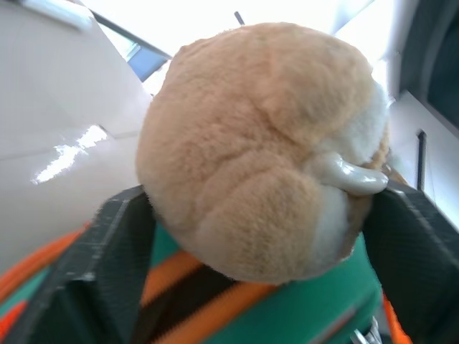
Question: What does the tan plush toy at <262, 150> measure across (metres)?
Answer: 0.074 metres

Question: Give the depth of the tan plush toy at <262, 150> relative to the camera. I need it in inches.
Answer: 2.8 inches

